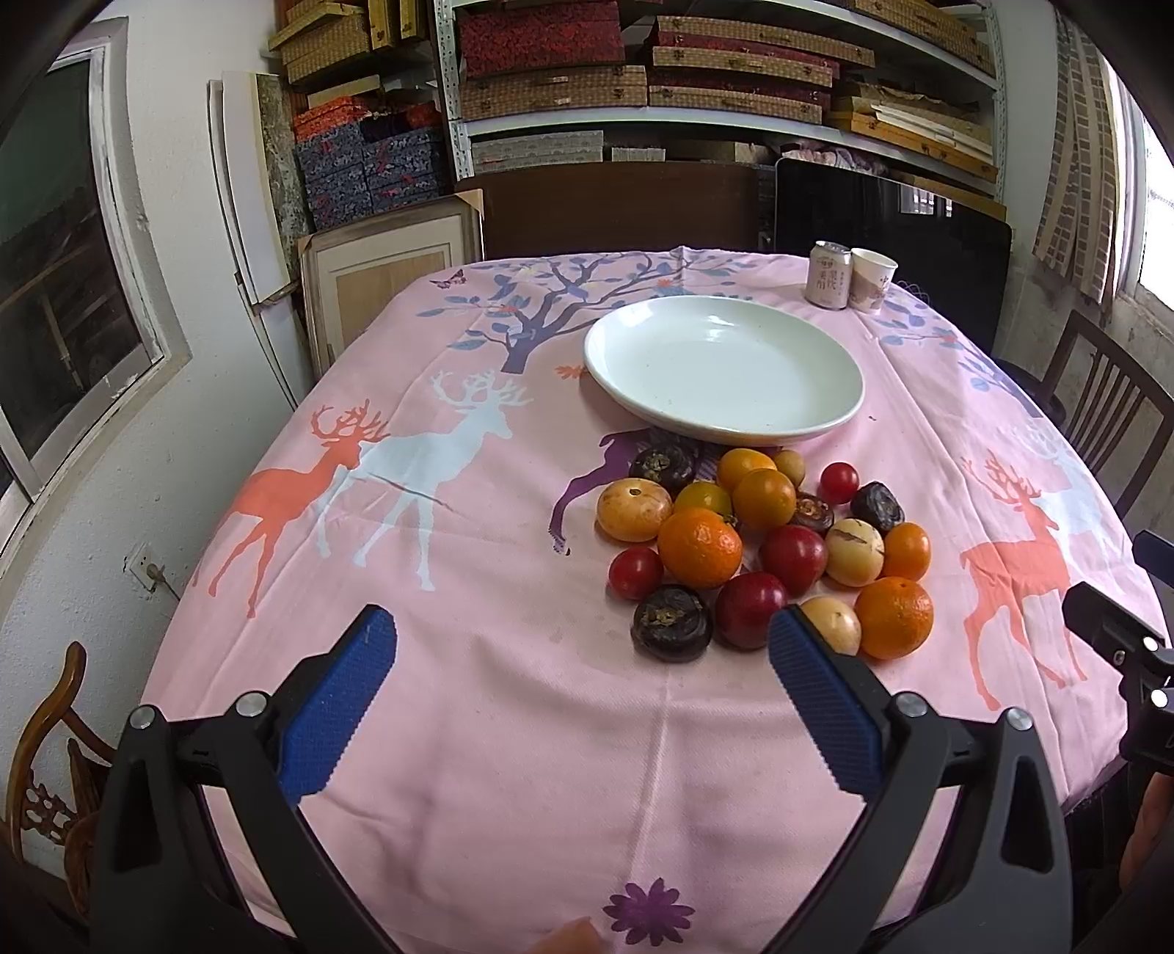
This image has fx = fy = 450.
<question>To centre the paper cup at pixel (874, 269) in the next shot, should the wrist yaw right or left?</question>
<answer>right</answer>
<question>If you average the pixel positions of the dark wrinkled fruit at pixel (670, 624) and the paper cup at pixel (874, 269), is the result to the left or right of the paper cup at pixel (874, 269)?</question>
<answer>left</answer>
<question>If the photo is trimmed a little at a time from the top, which of the dark wrinkled fruit at pixel (670, 624) or the paper cup at pixel (874, 269) gets cut off first?</question>
<answer>the paper cup</answer>
<question>Scanning the photo from top to bottom, do you reach the paper cup at pixel (874, 269) before the orange at pixel (698, 548)?</question>
<answer>yes</answer>
